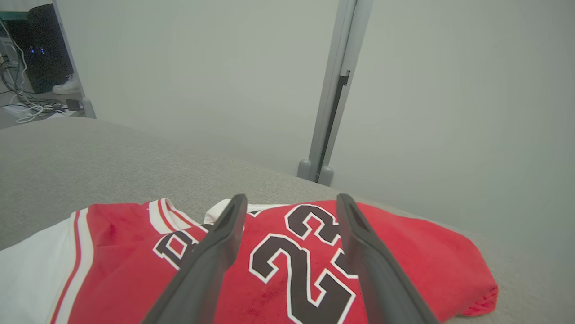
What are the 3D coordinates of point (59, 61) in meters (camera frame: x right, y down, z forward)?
(-1.509, -0.789, 1.397)

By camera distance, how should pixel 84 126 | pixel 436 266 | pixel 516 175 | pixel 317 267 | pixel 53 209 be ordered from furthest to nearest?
pixel 516 175, pixel 84 126, pixel 53 209, pixel 436 266, pixel 317 267

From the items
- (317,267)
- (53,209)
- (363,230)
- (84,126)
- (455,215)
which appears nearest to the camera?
(363,230)

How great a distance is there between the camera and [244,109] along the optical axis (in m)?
0.667

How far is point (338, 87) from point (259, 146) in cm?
29.8

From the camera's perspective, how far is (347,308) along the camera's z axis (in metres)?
0.146

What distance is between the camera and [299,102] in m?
0.601

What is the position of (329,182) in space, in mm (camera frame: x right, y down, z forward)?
(127, 6, 677)

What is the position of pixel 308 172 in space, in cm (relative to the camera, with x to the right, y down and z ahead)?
(6.5, -2.3, 68.8)

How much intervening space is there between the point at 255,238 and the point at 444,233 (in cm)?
20.9

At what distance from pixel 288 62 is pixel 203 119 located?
0.346 m

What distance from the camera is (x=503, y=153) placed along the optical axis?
1.583ft

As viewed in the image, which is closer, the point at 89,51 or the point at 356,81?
the point at 356,81

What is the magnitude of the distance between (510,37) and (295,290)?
59.0 centimetres

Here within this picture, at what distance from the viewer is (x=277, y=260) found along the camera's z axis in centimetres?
15.7

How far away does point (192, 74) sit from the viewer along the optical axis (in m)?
0.672

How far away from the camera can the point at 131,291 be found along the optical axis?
146mm

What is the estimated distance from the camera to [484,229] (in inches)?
22.70

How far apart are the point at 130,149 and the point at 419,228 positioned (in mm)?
436

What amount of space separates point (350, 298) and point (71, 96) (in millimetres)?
2105

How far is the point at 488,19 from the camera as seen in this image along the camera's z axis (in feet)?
1.285

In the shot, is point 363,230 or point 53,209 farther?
point 53,209

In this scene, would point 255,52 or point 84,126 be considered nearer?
point 84,126
